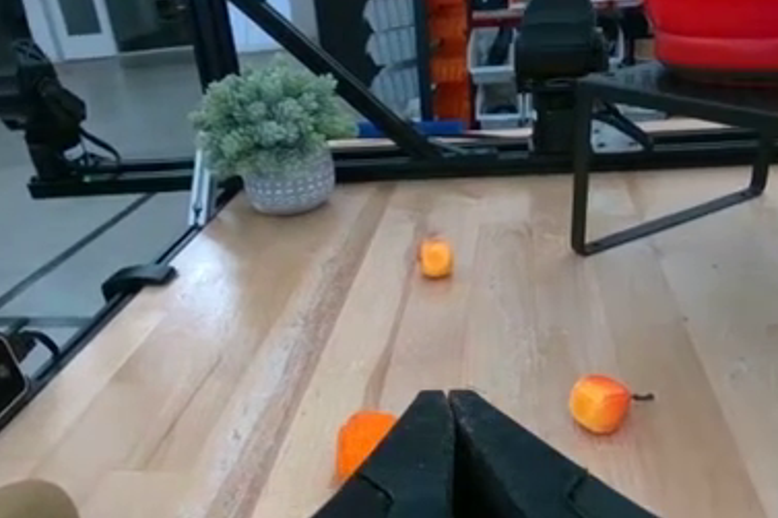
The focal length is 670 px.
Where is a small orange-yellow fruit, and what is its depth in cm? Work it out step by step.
Location: (603, 399)
Opposite edges: (570, 394), (625, 413)
Size in the image = √((625 − 570)² + (413 − 394)²) = 58 px
True size ≈ 2.8 cm
Distance from the camera = focal length × true size ÷ size in the image = 670 × 2.8 ÷ 58 = 32.3 cm
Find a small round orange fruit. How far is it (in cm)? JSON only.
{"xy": [438, 254], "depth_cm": 52.0}
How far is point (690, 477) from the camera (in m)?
0.32
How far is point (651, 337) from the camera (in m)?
0.42
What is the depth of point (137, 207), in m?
3.34
